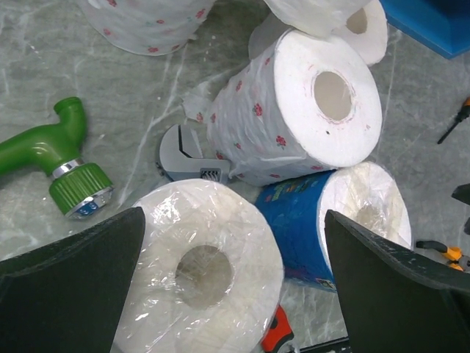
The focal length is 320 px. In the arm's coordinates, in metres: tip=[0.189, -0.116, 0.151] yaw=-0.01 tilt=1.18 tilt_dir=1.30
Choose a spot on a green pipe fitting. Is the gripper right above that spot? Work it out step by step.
Green pipe fitting: pixel (44, 147)
Spot straight below the gripper: (199, 221)
Gap right in the image: about -0.084 m
Gap up in the image: about 0.050 m
Image right, in the arm's axes = (cos(yaw), sin(yaw)) = (cos(-0.01), sin(-0.01)) = (1.000, -0.010)
Image up, in the arm's axes = (-sin(yaw), cos(yaw)) = (0.010, 1.000)
Move = gap right * image right + gap up * image up = -0.084 * (1.000, -0.010) + 0.050 * (0.010, 1.000) = (-0.084, 0.051) m
Goal = tip + move = (0.189, -0.116) + (-0.084, 0.051) = (0.105, -0.065) m
Distance to move = sqrt((-0.084)^2 + 0.051^2) = 0.098 m
Lined up (within 0.02 m)? 0.098 >= 0.02, so no
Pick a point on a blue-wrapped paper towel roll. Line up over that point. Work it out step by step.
Blue-wrapped paper towel roll: pixel (355, 190)
Spot straight below the gripper: (199, 221)
Gap right in the image: about 0.131 m
Gap up in the image: about 0.031 m
Image right, in the arm's axes = (cos(yaw), sin(yaw)) = (cos(-0.01), sin(-0.01)) = (1.000, -0.010)
Image up, in the arm's axes = (-sin(yaw), cos(yaw)) = (0.010, 1.000)
Move = gap right * image right + gap up * image up = 0.131 * (1.000, -0.010) + 0.031 * (0.010, 1.000) = (0.131, 0.030) m
Goal = tip + move = (0.189, -0.116) + (0.131, 0.030) = (0.320, -0.086) m
Distance to move = sqrt(0.131^2 + 0.030^2) = 0.134 m
Lined up to begin with (within 0.02 m)? 0.134 >= 0.02, so no
